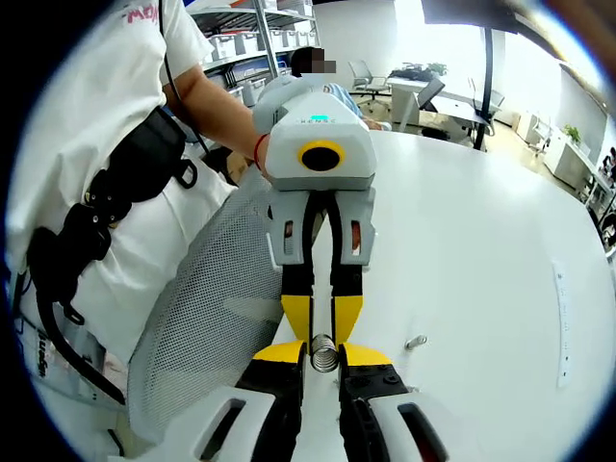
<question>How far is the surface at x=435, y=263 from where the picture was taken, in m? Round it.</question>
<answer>I'd estimate 0.30 meters.</answer>
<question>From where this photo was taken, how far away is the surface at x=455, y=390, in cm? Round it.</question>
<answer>Its depth is about 18 centimeters.</answer>
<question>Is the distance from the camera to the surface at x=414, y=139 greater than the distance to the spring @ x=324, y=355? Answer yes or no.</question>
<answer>yes</answer>
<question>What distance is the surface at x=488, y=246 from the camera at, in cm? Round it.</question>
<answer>30 centimeters or so.</answer>
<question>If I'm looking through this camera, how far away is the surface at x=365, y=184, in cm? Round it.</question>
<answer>Roughly 14 centimeters from the viewpoint.</answer>
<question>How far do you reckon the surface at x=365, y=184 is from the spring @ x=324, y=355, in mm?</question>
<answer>Approximately 116 millimeters.</answer>
